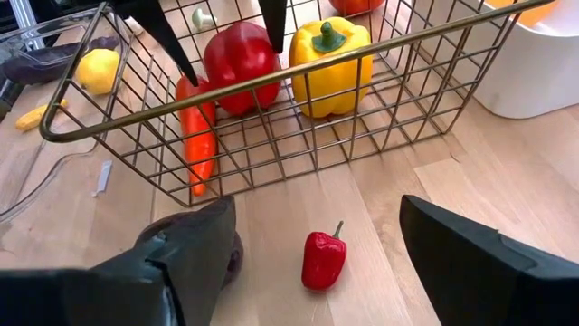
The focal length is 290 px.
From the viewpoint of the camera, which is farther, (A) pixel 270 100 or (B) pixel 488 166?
(A) pixel 270 100

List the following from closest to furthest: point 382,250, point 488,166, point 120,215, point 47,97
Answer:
point 382,250, point 488,166, point 120,215, point 47,97

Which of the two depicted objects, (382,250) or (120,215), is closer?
(382,250)

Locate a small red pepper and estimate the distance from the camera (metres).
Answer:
[323,258], 0.183 metres

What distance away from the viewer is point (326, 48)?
24.1 centimetres

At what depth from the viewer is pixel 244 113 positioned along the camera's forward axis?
12.36 inches

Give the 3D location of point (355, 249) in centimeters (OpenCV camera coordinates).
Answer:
(4.6, 6.0, 20.8)

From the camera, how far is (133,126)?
34.1cm

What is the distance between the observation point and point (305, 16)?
0.432m

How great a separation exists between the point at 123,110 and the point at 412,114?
1.098ft

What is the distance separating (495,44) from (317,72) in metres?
0.119

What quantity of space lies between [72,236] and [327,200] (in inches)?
8.87

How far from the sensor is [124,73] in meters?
0.408

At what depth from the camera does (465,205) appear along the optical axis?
214 millimetres

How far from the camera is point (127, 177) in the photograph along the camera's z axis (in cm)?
29.2

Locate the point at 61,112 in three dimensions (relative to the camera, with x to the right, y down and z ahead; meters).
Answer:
(-0.303, -0.068, 0.387)

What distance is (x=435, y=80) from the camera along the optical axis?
30.0 centimetres

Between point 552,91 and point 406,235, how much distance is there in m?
0.217
